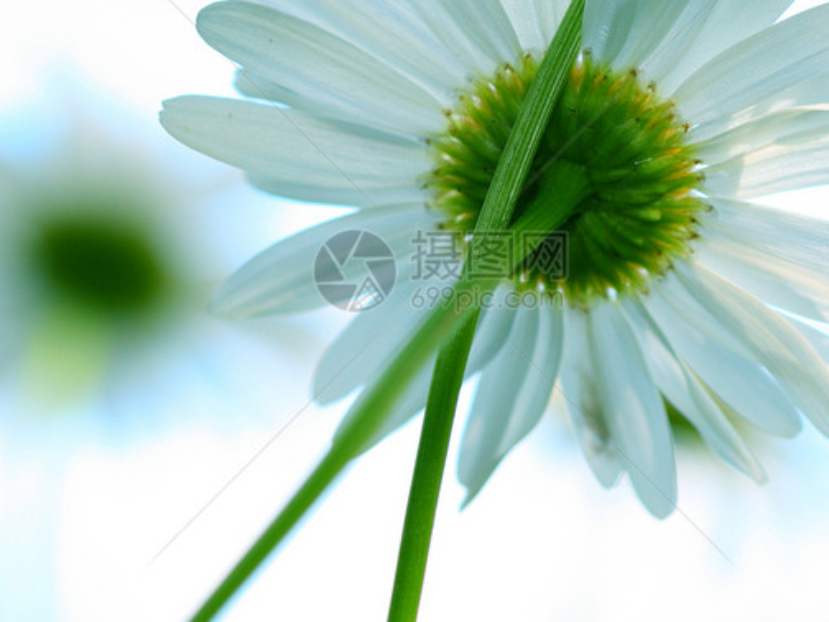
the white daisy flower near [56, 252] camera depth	171 mm.
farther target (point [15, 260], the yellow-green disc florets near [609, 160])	Point [15, 260].
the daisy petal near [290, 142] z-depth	90 mm.
